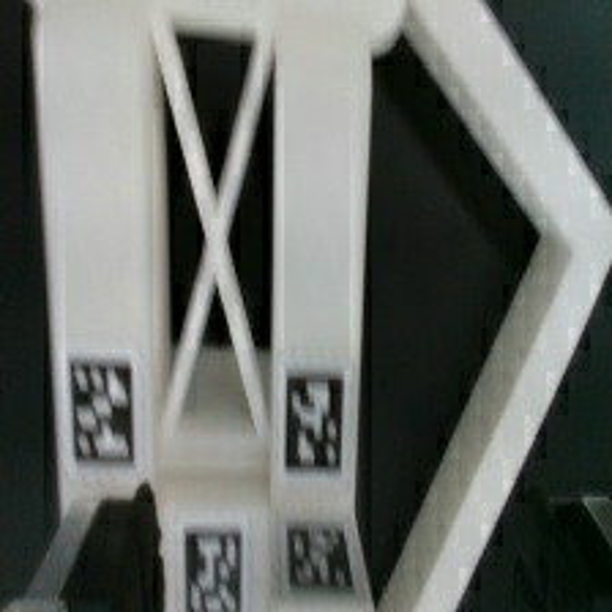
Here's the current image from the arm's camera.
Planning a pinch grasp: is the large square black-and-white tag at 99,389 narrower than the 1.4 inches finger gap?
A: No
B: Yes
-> B
